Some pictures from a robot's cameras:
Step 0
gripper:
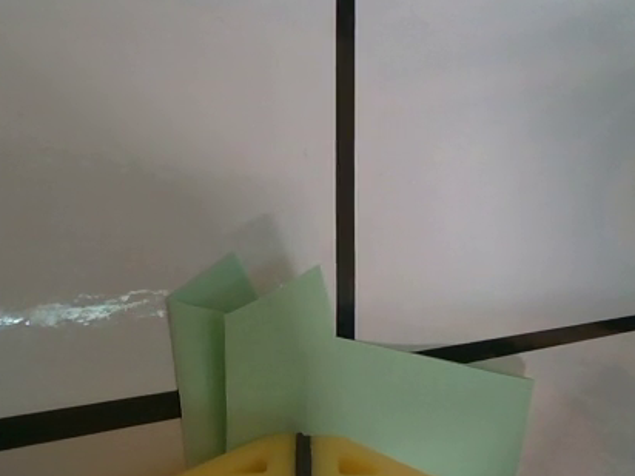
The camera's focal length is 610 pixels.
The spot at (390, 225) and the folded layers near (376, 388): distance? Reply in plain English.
From the spot at (390, 225) to the folded layers near (376, 388) it is 2.8 cm.
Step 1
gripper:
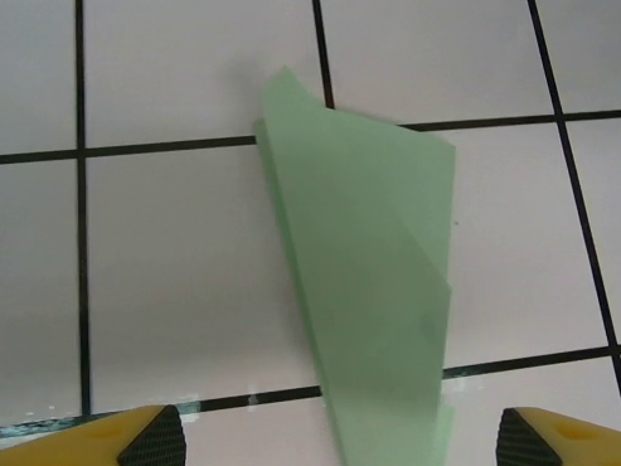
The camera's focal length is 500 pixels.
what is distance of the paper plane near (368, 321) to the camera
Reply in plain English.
Looking through the camera, the paper plane near (368, 321) is about 18.7 cm away.
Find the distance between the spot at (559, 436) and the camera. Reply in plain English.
From the lens, the spot at (559, 436) is about 7.4 cm away.
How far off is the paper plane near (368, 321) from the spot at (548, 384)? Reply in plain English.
The 3D distance between the spot at (548, 384) and the paper plane near (368, 321) comes to 7.4 cm.
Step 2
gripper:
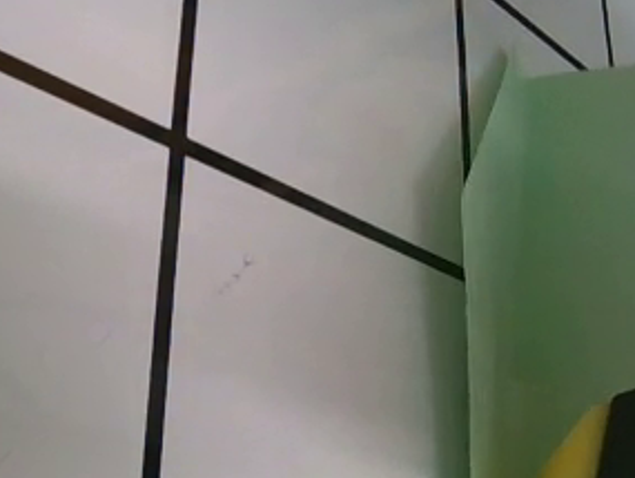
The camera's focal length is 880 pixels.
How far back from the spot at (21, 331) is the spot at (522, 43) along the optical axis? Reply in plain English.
In this image, the spot at (522, 43) is behind the spot at (21, 331) by roughly 16.3 cm.
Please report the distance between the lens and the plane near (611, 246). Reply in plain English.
The distance between the lens and the plane near (611, 246) is 24.0 cm.
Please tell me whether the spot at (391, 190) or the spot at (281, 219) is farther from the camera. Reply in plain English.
Of the spot at (391, 190) and the spot at (281, 219), the one sitting further away is the spot at (391, 190).
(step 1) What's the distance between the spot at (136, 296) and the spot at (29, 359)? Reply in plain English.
The segment joining the spot at (136, 296) and the spot at (29, 359) has a length of 4.2 cm.
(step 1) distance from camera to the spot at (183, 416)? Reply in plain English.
The spot at (183, 416) has a depth from the camera of 17.6 cm.
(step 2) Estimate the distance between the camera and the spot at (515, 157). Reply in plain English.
Relative to the camera, the spot at (515, 157) sits at a depth of 26.7 cm.
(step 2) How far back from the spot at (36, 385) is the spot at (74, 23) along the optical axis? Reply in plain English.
Depth-wise, the spot at (74, 23) exceeds the spot at (36, 385) by 2.4 cm.
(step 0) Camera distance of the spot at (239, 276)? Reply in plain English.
The estimated depth of the spot at (239, 276) from the camera is 9.0 cm.
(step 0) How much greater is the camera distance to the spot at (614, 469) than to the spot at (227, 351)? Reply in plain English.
Compared with the spot at (227, 351), the spot at (614, 469) is farther from the lens by 6.4 cm.
